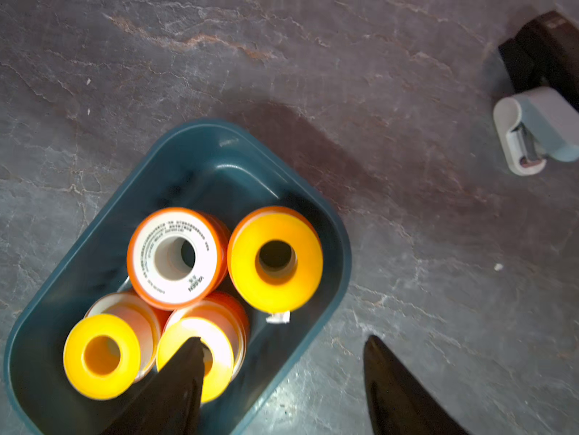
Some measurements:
Could you estimate how far pixel x=352, y=235 is from the camera?
(A) 23.1 cm (B) 12.3 cm
A
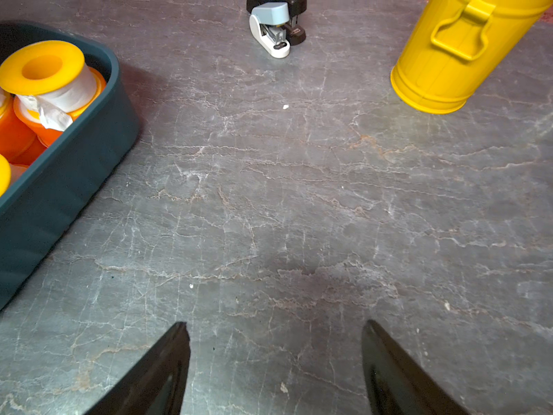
Could you estimate how far pixel x=361, y=71 is from the camera?
(A) 13.7 cm (B) 29.7 cm
B
